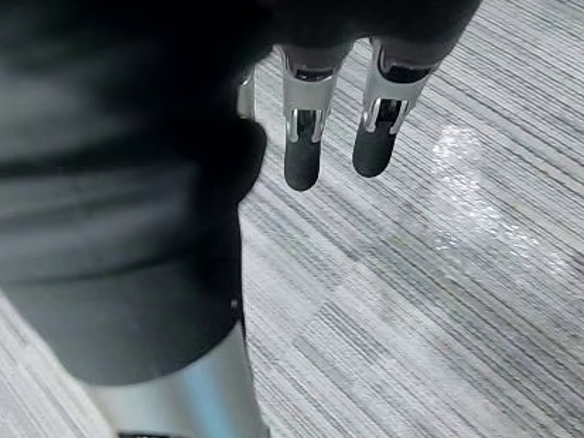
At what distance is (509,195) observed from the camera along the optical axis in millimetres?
505

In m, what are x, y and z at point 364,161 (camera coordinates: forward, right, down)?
(0.183, 0.030, -0.024)

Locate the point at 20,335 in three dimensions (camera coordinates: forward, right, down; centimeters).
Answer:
(91.1, -60.8, 26.1)

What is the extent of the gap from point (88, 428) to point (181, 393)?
0.91m

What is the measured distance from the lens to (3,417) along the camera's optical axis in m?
0.96

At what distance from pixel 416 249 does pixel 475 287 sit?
8.1cm

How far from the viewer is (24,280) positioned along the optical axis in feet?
0.19

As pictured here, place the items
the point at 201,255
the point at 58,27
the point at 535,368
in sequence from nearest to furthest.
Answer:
the point at 58,27, the point at 201,255, the point at 535,368

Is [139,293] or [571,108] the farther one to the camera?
[571,108]

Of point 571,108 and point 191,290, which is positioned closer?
point 191,290

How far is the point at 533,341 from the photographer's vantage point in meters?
0.48

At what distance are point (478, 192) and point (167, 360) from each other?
51.2 centimetres

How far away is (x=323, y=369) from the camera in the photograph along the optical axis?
0.57 meters

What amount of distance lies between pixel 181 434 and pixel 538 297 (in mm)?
510

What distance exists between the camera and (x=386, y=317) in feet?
1.79

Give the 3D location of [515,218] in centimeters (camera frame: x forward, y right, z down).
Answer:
(50.1, 25.4, 0.0)

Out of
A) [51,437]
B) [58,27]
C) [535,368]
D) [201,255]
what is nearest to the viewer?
[58,27]

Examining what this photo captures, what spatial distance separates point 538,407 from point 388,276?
21.9 centimetres

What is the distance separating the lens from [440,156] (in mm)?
534

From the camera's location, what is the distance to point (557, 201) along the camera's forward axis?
488 mm

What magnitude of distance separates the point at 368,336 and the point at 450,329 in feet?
0.33

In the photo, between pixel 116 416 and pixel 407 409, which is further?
pixel 407 409

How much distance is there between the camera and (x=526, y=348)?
48.7 cm
